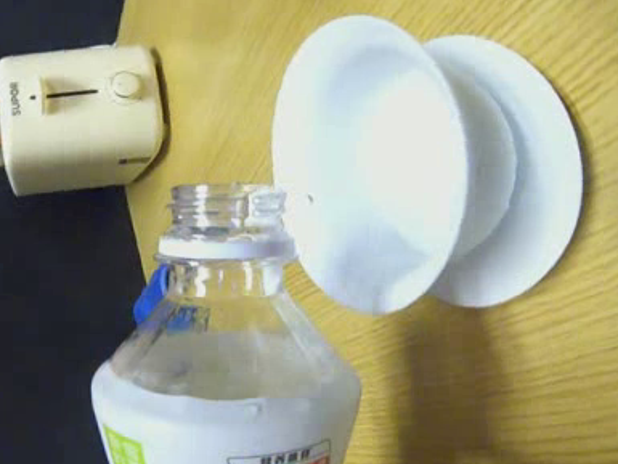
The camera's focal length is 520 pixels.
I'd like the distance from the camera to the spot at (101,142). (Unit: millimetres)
444 mm.
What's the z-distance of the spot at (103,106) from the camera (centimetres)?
43.4 cm.
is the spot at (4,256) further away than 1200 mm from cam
No.
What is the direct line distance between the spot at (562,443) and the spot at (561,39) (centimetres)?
13.7 cm.
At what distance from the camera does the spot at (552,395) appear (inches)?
5.6 in.
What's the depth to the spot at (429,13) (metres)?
0.168 m.
